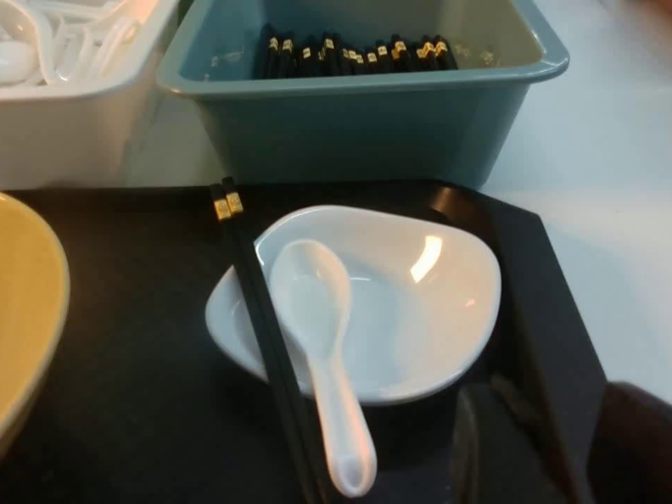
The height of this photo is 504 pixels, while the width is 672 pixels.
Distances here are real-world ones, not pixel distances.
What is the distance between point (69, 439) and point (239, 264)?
11.0 cm

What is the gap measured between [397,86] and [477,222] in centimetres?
8.6

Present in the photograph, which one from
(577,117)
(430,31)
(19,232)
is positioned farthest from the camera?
(430,31)

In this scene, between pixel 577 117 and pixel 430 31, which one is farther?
pixel 430 31

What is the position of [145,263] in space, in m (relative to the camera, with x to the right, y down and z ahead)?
(-0.110, 0.007, 0.363)

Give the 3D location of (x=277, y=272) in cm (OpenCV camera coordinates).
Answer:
(-2.9, 1.0, 31.5)

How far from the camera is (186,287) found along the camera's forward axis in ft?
1.128

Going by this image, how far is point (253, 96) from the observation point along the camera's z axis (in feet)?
1.104

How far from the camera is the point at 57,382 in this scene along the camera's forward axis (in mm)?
295

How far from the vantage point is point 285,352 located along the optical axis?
270mm

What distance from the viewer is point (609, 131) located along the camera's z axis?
1.506 ft

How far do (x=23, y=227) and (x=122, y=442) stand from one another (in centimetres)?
10.0

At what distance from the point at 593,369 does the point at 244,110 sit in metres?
0.220

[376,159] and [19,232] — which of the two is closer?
[19,232]

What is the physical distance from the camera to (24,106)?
0.359m

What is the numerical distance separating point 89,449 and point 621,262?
284 millimetres

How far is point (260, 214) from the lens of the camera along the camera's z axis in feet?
1.278

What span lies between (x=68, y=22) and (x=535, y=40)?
384 mm

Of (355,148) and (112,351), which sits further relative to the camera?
(355,148)

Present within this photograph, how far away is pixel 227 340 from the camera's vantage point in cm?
27.8

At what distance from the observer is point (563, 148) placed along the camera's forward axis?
0.446 meters

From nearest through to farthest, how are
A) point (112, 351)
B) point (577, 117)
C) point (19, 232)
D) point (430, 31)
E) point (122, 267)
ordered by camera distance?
1. point (19, 232)
2. point (112, 351)
3. point (122, 267)
4. point (577, 117)
5. point (430, 31)

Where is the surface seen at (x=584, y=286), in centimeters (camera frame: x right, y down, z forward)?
(13.0, 1.8, 33.9)
